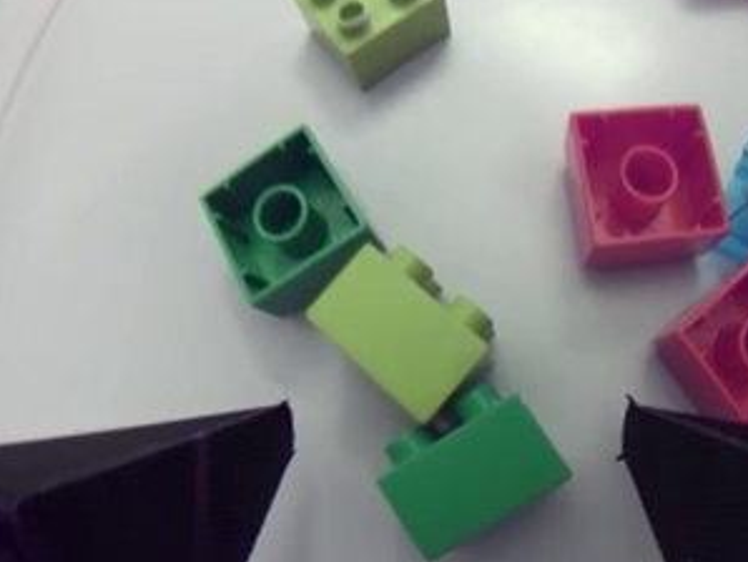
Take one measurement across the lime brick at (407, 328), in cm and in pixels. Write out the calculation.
Real size ≈ 3.1 cm
Edges: (341, 269), (463, 378)
Size in the image = √((463 - 341)² + (378 - 269)²) = 164 px
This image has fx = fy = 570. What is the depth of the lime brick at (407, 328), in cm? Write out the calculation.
Depth = focal length × real size / size in the image = 570 × 3.1 / 164 = 10.8 cm
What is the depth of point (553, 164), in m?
0.143
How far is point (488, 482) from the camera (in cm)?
9.7
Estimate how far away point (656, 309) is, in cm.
13.2
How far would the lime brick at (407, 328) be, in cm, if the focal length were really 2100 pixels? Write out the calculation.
Depth = focal length × real size / size in the image = 2100 × 3.1 / 164 = 39.7 cm
